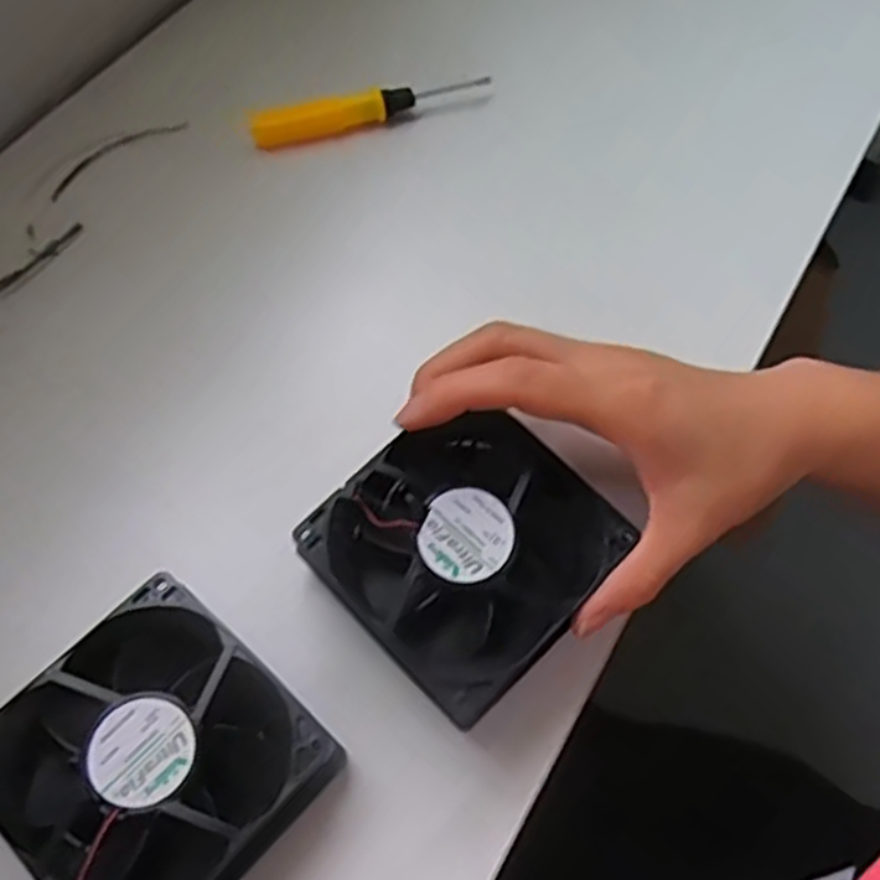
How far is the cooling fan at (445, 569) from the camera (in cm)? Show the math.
Opposite edges: (553, 453), (372, 636)
Actual size across the line of sight ≈ 9.6 cm
Size in the image = sqrt((553 - 372)^2 + (636 - 453)^2) = 257 px
Focal length ≈ 870 px
Depth = focal length * actual size / size in the image = 870 * 9.6 / 257 = 32.5 cm
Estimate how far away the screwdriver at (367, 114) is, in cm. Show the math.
Opposite edges: (249, 131), (491, 84)
Actual size across the line of sight ≈ 13.5 cm
Size in the image = sqrt((491 - 249)^2 + (131 - 84)^2) = 247 px
Depth = focal length * actual size / size in the image = 870 * 13.5 / 247 = 47.6 cm
